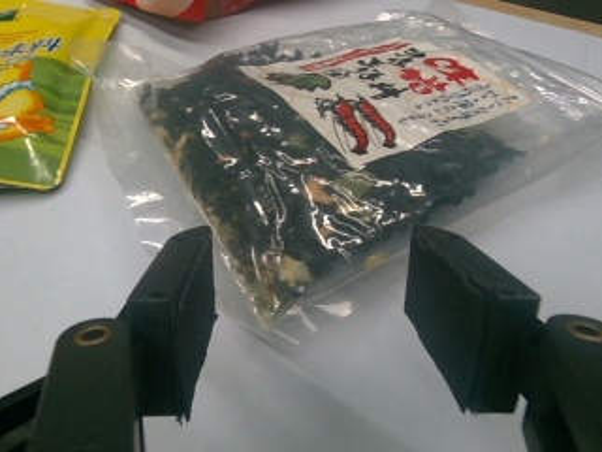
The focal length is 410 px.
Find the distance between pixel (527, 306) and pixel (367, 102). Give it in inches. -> 6
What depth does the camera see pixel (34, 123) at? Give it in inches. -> 7
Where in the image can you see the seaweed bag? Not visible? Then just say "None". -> (320, 161)
